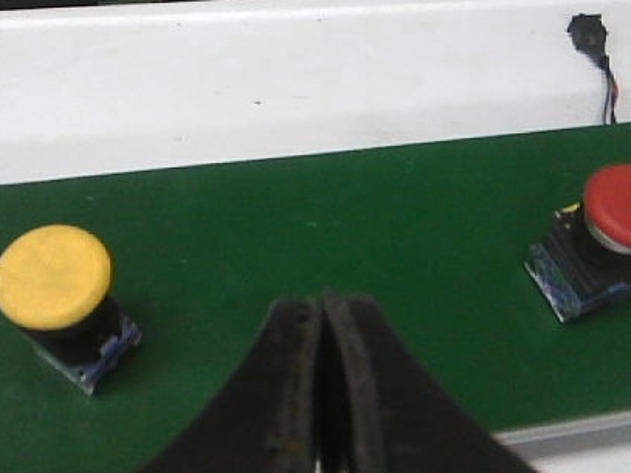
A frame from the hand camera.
Estimate the camera's range to the surface at (155, 431). Measure in inches. A rough figure will do. Return JSON. -> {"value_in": 12}
Give the range difference of the surface at (121, 47) relative to the surface at (329, 200). Measure in inches. A rough figure will do. Return JSON. -> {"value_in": 5}
For this image, is the camera closer to the surface at (158, 400) or not, when compared with the surface at (385, 115)? Return JSON. -> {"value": true}
With the surface at (75, 217) as zero, what's the depth of the surface at (343, 93)? Measure in inches. A rough figure will do. Return JSON. -> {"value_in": 5}
Please give distance of the surface at (158, 400) from the surface at (343, 93). Measure in inches. A rough figure will do. Return JSON. -> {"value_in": 10}
